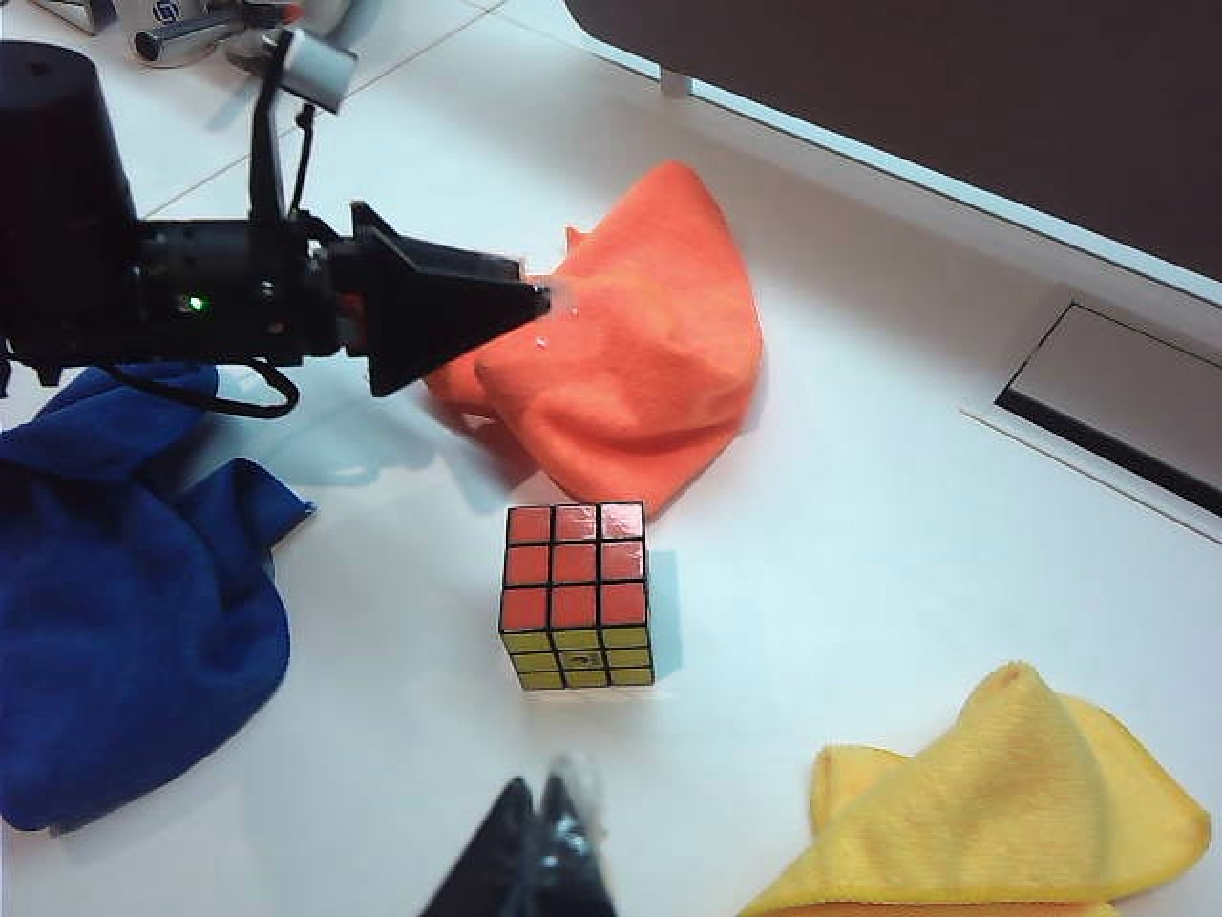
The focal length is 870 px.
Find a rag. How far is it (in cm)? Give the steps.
Location: (631, 365)
Opposite edges: (548, 275), (729, 446)
Size in the image = sqrt((729 - 548)^2 + (446 - 275)^2) = 249 px
Physical size: about 13.3 cm
Distance from the camera = focal length * physical size / size in the image = 870 * 13.3 / 249 = 46.5 cm
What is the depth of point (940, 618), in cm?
38.3
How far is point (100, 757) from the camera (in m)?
0.338
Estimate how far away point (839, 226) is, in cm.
54.3
